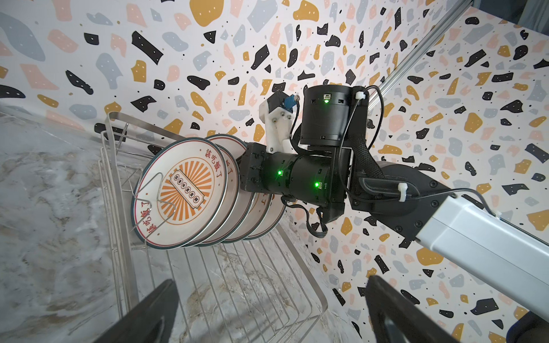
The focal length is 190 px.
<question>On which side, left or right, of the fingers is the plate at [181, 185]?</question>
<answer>Left</answer>
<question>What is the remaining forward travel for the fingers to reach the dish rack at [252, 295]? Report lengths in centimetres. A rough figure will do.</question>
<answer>19 centimetres</answer>
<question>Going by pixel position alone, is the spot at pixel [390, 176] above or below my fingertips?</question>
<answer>Above</answer>
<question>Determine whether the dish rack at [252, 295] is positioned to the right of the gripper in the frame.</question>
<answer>Nope</answer>
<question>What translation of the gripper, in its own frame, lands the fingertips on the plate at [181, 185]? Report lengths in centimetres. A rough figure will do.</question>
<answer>Left by 15 centimetres, down by 7 centimetres, forward by 22 centimetres</answer>
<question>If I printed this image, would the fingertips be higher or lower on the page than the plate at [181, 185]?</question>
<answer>Lower</answer>
